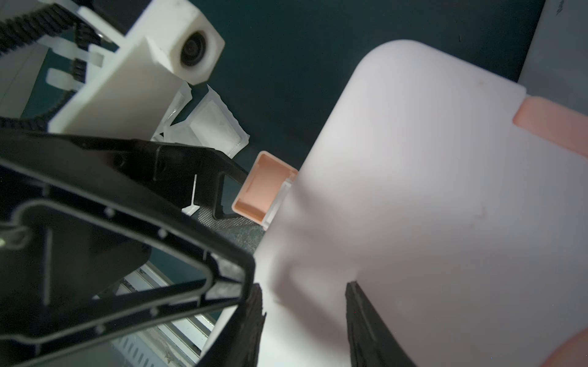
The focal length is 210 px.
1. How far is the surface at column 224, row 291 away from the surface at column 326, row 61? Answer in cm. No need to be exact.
Approx. 27 centimeters
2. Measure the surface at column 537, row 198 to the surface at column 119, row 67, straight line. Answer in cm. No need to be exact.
Approx. 18 centimeters
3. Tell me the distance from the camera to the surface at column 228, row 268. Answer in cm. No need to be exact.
Approx. 7 centimeters
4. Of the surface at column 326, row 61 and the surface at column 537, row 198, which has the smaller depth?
The surface at column 537, row 198
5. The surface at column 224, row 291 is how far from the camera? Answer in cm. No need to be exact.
Approx. 7 centimeters
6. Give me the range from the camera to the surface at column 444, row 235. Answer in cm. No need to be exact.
Approx. 9 centimeters
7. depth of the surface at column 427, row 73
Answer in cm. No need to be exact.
Approx. 10 centimeters
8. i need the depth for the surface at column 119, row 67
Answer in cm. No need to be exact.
Approx. 9 centimeters
